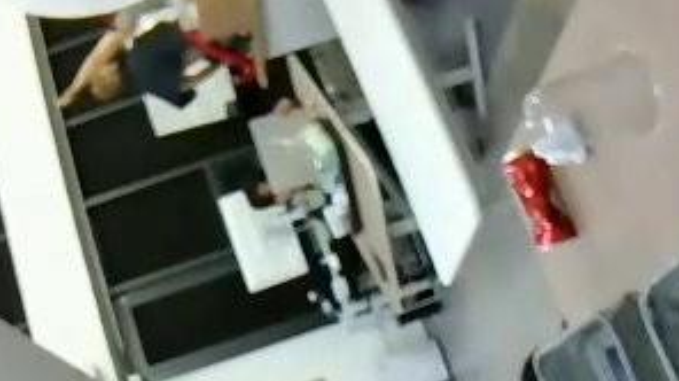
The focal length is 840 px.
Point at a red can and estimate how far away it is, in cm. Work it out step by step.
Pixel: (547, 230)
Edge pixels: (518, 151), (558, 241)
Size in pixels = √((558 - 518)² + (241 - 151)²) = 98 px
True size ≈ 12.0 cm
Distance from the camera = focal length · true size / size in pixels = 840 · 12.0 / 98 = 102.9 cm
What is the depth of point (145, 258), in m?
5.546
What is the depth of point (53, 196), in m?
5.232
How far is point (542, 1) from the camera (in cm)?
282.3
